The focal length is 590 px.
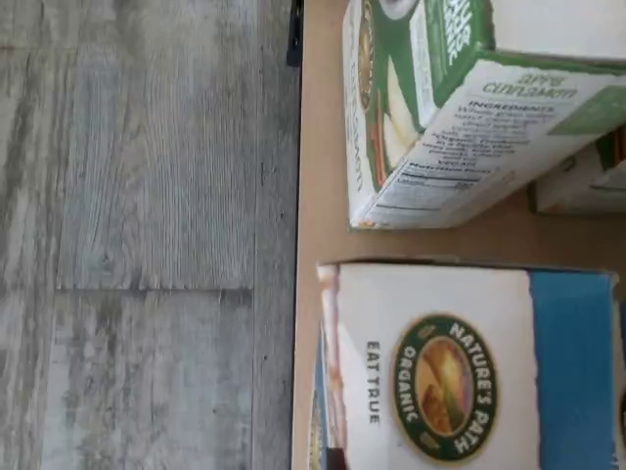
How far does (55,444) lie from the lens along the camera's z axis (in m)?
0.38

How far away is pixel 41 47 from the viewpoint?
0.43 metres

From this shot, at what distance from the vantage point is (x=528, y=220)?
352 millimetres

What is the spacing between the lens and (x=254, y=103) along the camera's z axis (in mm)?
435

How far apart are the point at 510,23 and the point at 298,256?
209 millimetres

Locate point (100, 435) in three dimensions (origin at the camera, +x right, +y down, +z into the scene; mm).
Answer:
(-142, 121, 381)

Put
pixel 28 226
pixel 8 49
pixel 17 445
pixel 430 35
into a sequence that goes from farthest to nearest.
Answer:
pixel 8 49, pixel 28 226, pixel 17 445, pixel 430 35

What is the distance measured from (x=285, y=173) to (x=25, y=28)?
0.22m

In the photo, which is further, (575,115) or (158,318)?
(158,318)

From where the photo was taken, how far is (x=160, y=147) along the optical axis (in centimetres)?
42.3

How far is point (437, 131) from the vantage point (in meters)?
0.19

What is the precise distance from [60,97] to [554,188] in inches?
13.34

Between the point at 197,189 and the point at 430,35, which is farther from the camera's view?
the point at 197,189

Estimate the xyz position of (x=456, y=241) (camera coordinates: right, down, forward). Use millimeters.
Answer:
(79, -3, 345)

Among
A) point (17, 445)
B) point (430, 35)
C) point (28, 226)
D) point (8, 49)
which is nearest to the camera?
point (430, 35)

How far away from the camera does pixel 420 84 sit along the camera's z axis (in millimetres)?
189

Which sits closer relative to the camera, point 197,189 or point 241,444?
point 241,444

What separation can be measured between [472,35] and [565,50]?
2.3 cm

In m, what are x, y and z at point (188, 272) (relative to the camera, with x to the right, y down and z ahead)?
(-0.092, 0.019, 0.406)

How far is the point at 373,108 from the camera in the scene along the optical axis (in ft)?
0.84

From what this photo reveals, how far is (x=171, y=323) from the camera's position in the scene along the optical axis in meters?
0.40

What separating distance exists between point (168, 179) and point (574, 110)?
0.30m
